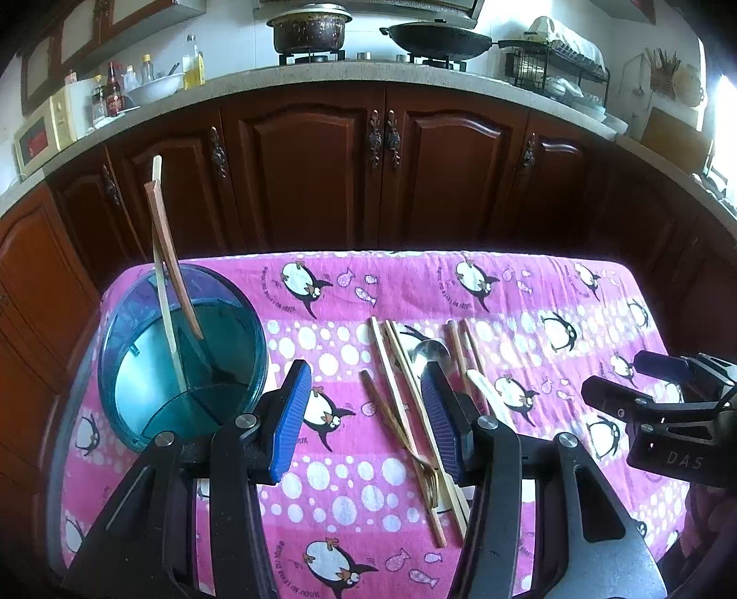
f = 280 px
> How far off is the spot at column 365, row 519 from whoever took this picture? (in cm) No need to be exact.
17
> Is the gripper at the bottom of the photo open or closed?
The gripper is open, with a gap between its two fingers.
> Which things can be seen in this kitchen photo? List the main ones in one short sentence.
In view are a teal container, chopsticks and other utensils, a patterned tablecloth, wooden cabinets, a pot, a pan, bottles, a bowl, a dish rack and black gripper parts.
> how far away is the spot at column 390, row 351 from the utensil cup at column 184, row 355
(in cm) No need to be exact.
19
> Checking: how far is the spot at column 390, row 351 from my camera right now? (in cm) No need to be exact.
29
> what is distance of the utensil cup at column 184, row 355 to the camera
(in cm) No need to be exact.
17
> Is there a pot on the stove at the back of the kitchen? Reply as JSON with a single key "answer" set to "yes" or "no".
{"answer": "yes"}
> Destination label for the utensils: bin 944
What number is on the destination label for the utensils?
The destination label says bin 944.
